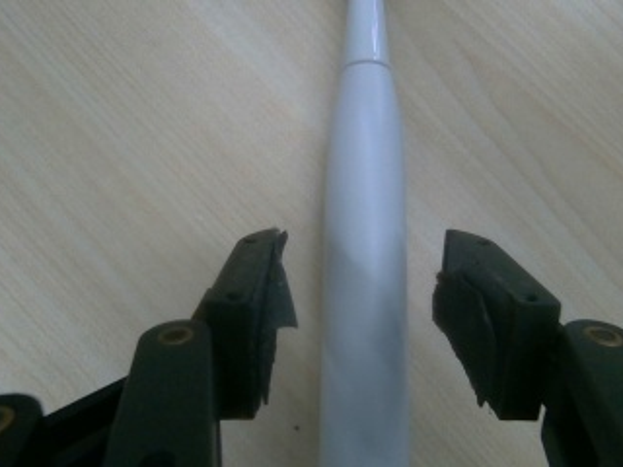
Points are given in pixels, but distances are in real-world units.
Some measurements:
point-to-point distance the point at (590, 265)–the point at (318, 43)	0.12 metres
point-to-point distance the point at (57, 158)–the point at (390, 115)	0.11 metres
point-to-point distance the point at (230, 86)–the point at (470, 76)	0.09 metres
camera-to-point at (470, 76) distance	0.15 metres
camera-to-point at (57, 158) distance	0.14 metres
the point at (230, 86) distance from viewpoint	0.15 metres
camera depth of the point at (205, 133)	0.15 metres
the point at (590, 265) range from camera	0.15 metres
